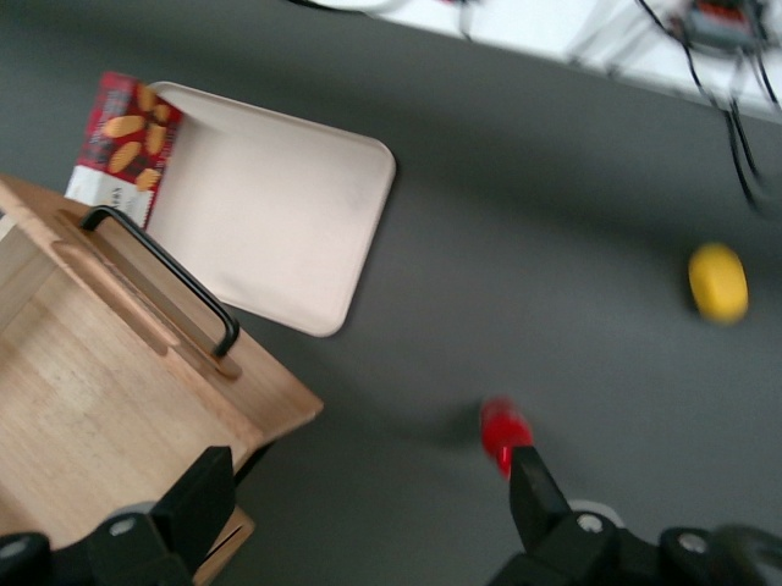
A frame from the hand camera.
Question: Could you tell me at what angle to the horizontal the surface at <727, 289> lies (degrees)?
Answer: 3

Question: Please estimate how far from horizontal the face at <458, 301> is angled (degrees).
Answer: 0

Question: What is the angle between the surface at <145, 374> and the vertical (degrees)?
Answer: 84

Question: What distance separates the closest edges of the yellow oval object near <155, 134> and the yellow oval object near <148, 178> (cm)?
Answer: 2.0

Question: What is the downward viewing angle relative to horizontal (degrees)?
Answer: 82

